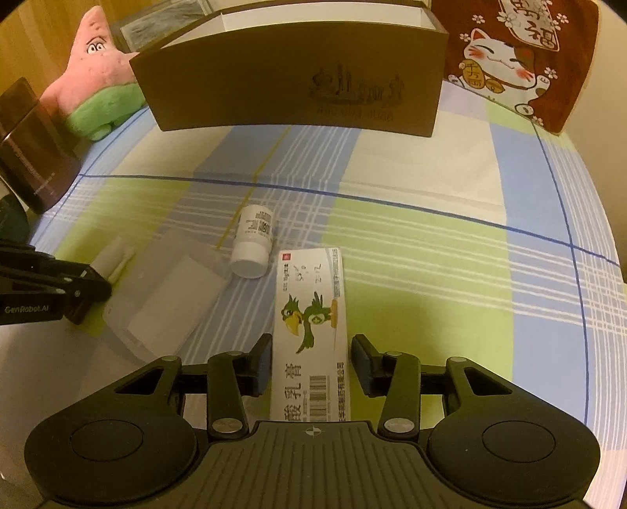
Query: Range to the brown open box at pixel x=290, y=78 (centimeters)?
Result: 24.2 centimetres.
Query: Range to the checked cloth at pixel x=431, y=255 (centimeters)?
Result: 20.1 centimetres.
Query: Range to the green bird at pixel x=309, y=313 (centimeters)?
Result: 14.1 centimetres.
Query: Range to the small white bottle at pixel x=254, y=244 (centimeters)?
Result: 19.0 centimetres.
